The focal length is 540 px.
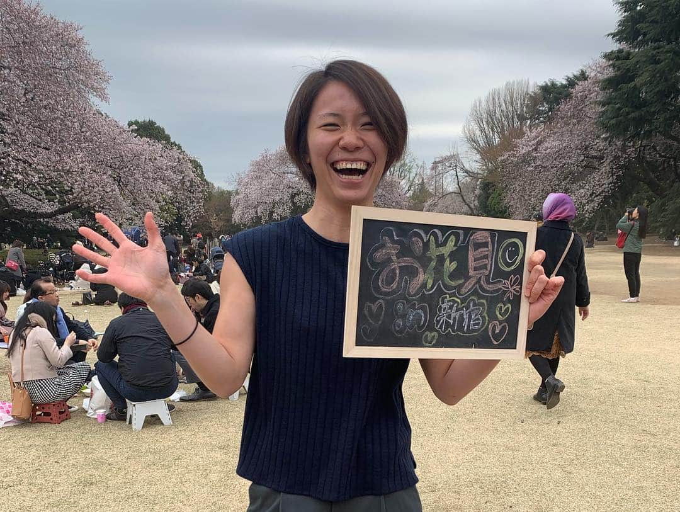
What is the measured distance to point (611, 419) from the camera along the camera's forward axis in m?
5.04

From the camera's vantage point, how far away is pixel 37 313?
17.0 feet

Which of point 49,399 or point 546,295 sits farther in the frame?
point 49,399

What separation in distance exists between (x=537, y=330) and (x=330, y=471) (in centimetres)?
427

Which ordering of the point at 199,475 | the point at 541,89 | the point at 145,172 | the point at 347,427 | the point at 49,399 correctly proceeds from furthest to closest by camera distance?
1. the point at 541,89
2. the point at 145,172
3. the point at 49,399
4. the point at 199,475
5. the point at 347,427

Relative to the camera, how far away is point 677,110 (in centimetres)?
2053

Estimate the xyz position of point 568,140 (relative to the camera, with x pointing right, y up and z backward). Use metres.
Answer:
(10.77, 5.45, -25.22)

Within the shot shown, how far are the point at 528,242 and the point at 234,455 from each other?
360cm

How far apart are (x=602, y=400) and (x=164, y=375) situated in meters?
4.49

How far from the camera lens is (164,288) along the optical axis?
4.00 ft

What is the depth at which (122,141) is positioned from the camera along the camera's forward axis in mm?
20453

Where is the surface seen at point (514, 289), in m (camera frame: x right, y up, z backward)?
(0.46, -0.09, -1.41)

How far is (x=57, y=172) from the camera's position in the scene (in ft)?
58.1

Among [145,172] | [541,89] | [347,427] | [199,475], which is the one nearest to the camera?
[347,427]

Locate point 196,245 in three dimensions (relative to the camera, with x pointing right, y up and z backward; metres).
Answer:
(-5.70, 0.40, -21.33)

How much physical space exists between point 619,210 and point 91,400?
3815 centimetres

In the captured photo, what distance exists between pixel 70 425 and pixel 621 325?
871 cm

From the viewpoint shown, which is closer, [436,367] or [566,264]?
[436,367]

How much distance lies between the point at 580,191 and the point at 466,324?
2555 cm

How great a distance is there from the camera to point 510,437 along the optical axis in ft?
15.1

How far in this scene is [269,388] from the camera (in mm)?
1372

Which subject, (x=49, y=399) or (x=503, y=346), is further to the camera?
(x=49, y=399)

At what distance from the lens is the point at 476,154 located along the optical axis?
4566 centimetres
